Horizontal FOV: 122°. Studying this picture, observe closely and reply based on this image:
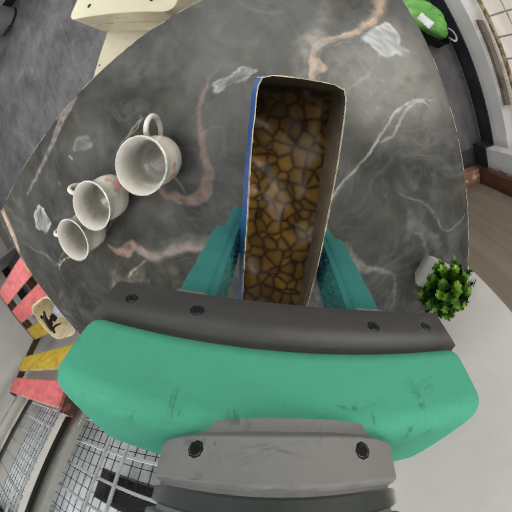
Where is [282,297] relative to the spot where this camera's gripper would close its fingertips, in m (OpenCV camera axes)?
(0.004, 0.063, -0.002)

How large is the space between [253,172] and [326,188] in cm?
5.3

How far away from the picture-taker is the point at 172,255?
36.0 cm

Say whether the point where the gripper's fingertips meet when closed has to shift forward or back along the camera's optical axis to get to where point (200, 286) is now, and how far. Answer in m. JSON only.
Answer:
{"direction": "back", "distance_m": 0.105}

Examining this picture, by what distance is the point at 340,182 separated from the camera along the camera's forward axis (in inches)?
11.34

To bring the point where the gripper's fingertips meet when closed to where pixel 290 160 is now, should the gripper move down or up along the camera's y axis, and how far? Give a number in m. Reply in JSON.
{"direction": "up", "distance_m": 0.040}

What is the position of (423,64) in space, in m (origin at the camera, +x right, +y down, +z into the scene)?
(0.222, -0.254, 0.190)

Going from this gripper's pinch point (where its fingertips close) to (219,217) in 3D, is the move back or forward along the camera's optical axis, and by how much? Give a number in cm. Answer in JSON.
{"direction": "forward", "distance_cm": 11.9}

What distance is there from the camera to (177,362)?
0.055 m

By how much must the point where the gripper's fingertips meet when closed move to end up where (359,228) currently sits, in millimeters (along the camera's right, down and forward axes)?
(127, -11, 110)

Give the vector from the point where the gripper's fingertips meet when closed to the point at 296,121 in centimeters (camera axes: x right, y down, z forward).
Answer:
(1.0, -6.7, -5.6)

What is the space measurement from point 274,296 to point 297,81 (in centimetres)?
16.2

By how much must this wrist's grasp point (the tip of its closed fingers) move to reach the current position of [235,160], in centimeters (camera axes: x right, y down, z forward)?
(-4.4, -9.3, 8.0)

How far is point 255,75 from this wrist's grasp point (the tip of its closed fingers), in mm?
190

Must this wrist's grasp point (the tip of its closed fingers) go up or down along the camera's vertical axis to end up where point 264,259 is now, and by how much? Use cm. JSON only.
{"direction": "down", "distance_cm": 3.0}

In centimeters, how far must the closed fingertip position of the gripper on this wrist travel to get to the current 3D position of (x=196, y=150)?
16.2

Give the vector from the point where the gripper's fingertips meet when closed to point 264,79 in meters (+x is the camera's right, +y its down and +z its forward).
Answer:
(-0.014, -0.079, -0.088)

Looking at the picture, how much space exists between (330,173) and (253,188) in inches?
2.13

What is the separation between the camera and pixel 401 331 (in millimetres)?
70

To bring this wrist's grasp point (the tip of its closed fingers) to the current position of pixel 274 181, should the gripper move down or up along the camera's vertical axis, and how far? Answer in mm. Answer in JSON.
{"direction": "up", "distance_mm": 27}
